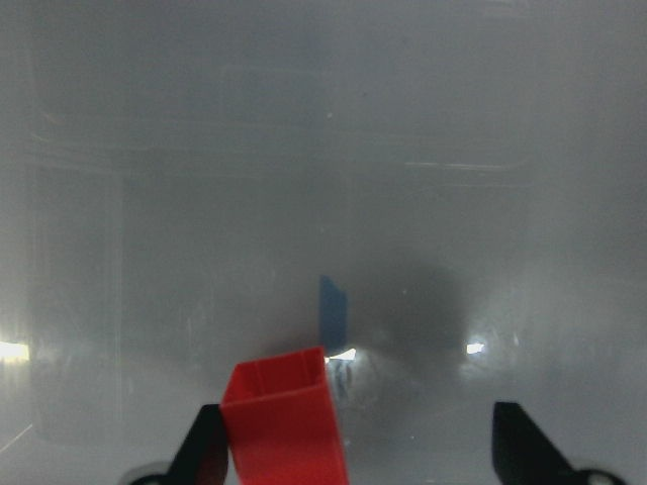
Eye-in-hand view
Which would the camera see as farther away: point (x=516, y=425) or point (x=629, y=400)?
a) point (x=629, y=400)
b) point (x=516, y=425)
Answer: a
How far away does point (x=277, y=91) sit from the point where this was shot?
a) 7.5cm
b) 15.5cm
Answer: b
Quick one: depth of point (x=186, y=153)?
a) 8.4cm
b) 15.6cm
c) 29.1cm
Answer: b
